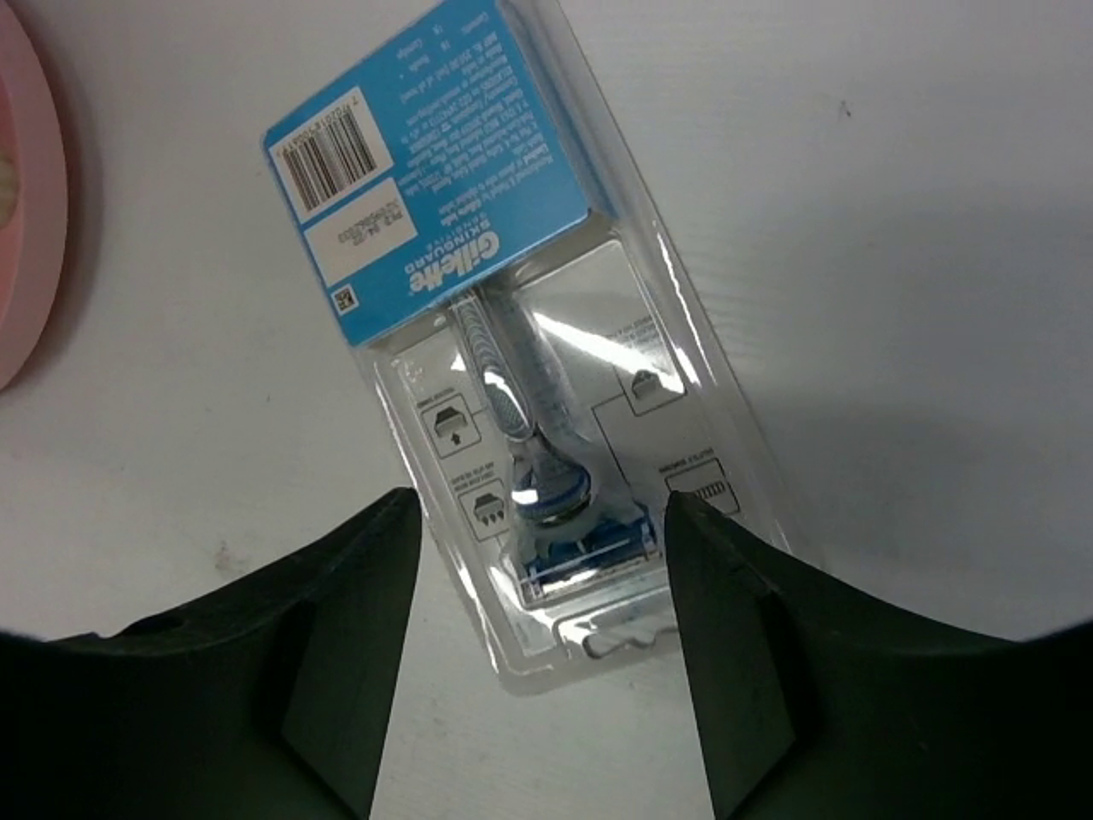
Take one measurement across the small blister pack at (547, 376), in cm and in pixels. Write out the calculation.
Real span ≈ 18.3 cm
Endpoints: (393, 38), (669, 644)
Apparent span = √((669 - 393)² + (644 - 38)²) = 666 px
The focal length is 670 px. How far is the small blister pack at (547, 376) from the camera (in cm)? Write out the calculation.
Distance = focal length · real span / apparent span = 670 · 18.3 / 666 = 18.4 cm
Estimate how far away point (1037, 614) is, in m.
0.164
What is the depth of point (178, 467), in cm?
24.4
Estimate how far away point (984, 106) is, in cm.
15.6
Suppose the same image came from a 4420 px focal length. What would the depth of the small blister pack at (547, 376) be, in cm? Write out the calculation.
Distance = focal length · real span / apparent span = 4420 · 18.3 / 666 = 121.5 cm
